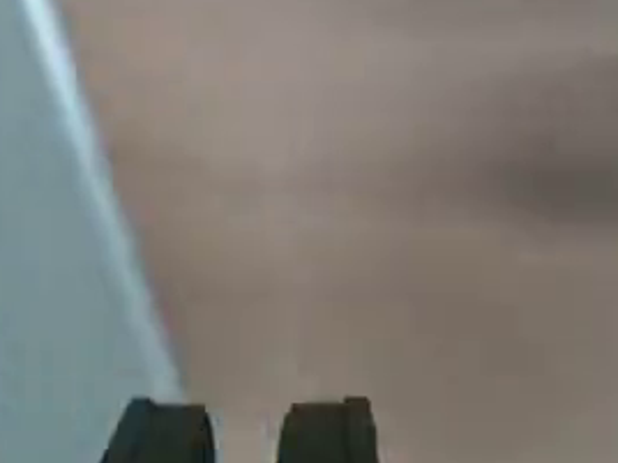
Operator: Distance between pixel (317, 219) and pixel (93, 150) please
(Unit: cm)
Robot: about 13.2 centimetres
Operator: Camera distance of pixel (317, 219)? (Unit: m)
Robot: about 0.495 metres
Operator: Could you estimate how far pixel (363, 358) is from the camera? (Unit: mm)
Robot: about 525 millimetres
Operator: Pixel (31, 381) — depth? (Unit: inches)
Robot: about 17.2 inches
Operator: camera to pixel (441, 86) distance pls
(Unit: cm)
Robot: about 45.0 centimetres
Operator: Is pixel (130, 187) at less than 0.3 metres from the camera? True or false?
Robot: false
